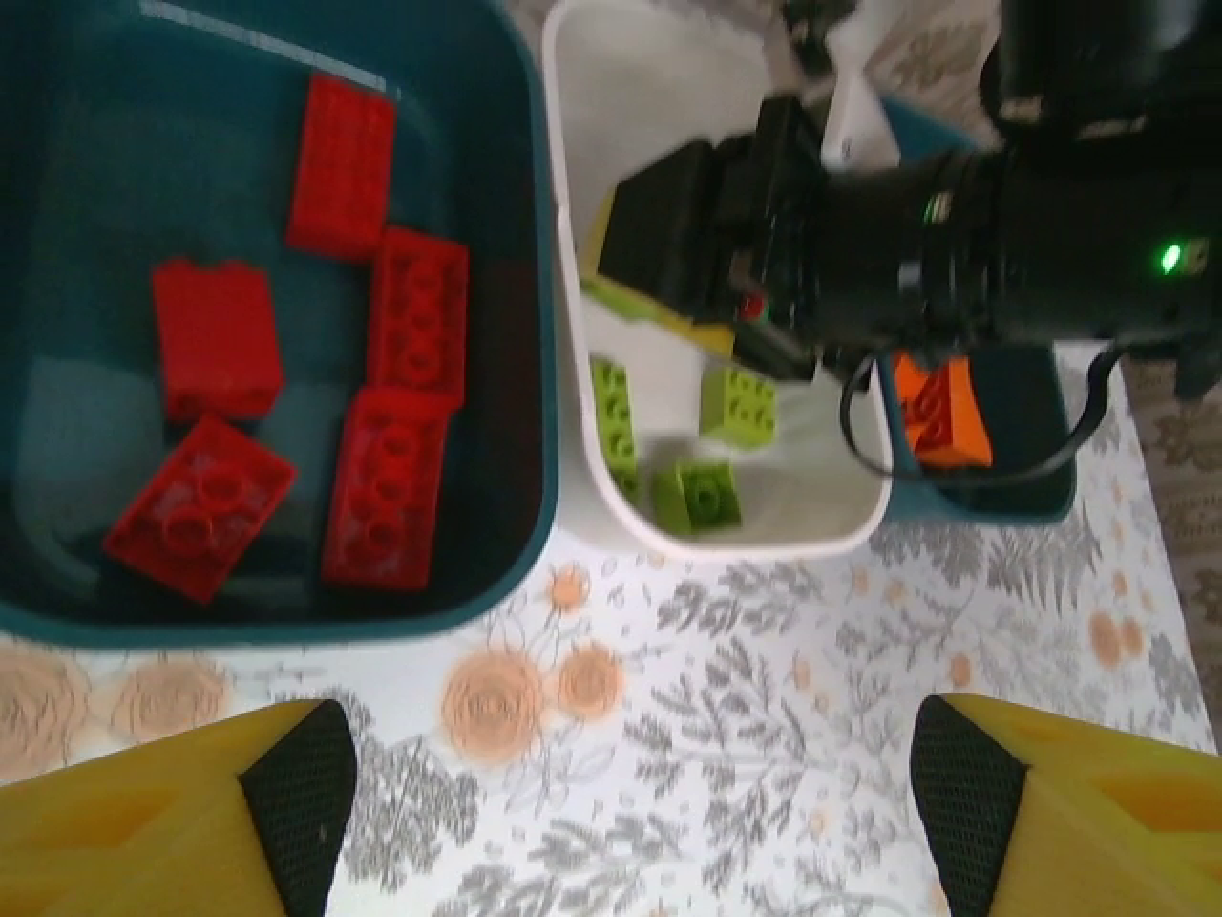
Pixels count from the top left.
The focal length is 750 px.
Question: After turning the image a quarter turn clockwise, would the red lego at (218,488) sit above or below the green lego at (736,400)?
Answer: above

Question: With x increasing toward the image's left edge, which of the red lego at (218,488) or the green lego at (736,400) has the smaller x?
Answer: the green lego

